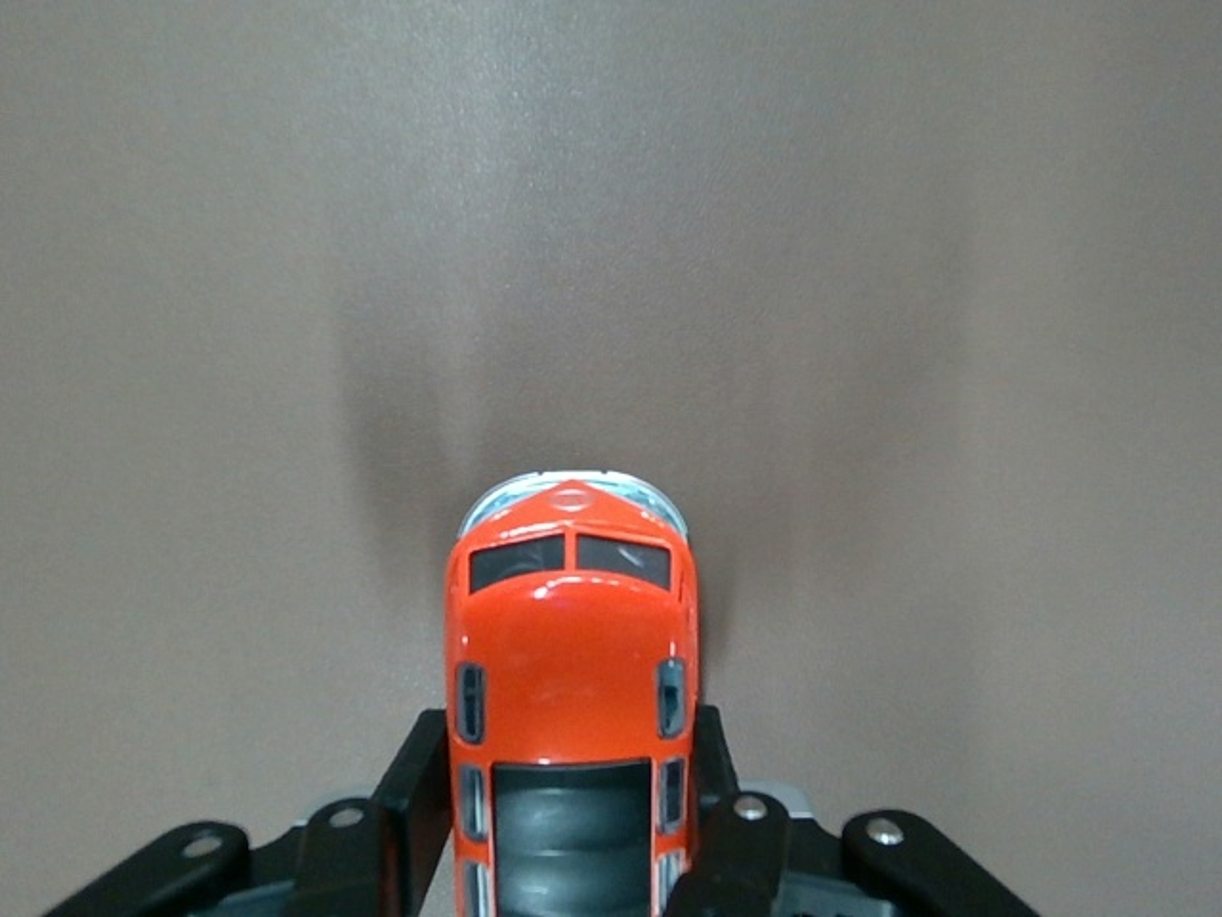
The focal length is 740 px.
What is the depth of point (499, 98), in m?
0.16
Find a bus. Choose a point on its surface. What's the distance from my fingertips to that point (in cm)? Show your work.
Where the fingertips would meet: at (570, 746), depth ≈ 16.4 cm
Bus: at (569, 574), depth ≈ 12.7 cm
Ahead = object depth − fingertip depth = 12.7 − 16.4 = -3.7 cm
Right of the fingertips ≈ 0.2 cm
Down from the fingertips ≈ -4.4 cm
Total distance = √(ahead² + right² + down²) = √((-3.7)² + 0.2² + (-4.4)²) = 5.8 cm
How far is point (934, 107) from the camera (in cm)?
16.3
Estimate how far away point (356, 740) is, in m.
0.18
